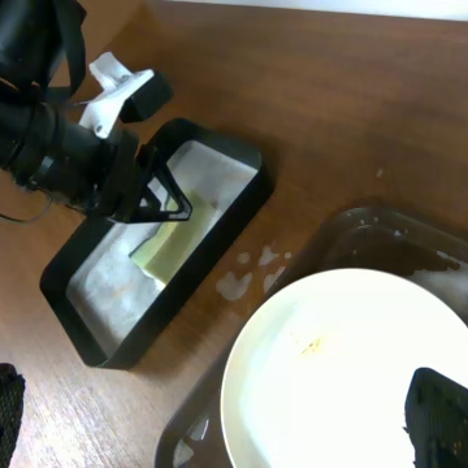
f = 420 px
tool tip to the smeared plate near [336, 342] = 25.5cm
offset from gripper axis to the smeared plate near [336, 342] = right: 9.5cm, then down: 14.2cm
